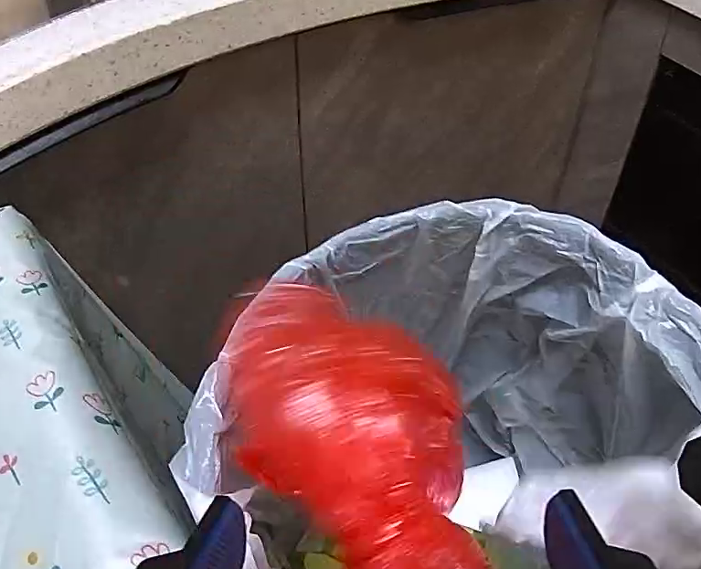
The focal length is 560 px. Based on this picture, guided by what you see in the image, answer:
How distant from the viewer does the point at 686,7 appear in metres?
0.570

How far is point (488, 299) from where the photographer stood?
315 mm

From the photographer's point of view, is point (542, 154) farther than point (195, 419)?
Yes

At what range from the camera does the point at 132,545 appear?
0.563 ft

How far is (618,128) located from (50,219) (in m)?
0.771

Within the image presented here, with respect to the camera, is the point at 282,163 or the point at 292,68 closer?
the point at 292,68

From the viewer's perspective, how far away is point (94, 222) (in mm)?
415

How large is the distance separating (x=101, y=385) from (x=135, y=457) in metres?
0.044

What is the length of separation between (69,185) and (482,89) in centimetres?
46.6

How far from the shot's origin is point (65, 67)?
1.037 feet

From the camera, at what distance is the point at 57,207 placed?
38.4 centimetres

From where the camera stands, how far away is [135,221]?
1.451ft

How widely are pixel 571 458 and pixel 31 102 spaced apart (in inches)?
17.43

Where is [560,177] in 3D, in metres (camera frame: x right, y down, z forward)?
(0.353, -0.189, 0.904)

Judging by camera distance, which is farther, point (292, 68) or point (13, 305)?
point (292, 68)

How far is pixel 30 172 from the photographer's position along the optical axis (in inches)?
13.74

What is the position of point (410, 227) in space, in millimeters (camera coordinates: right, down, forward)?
(29, -28, 275)
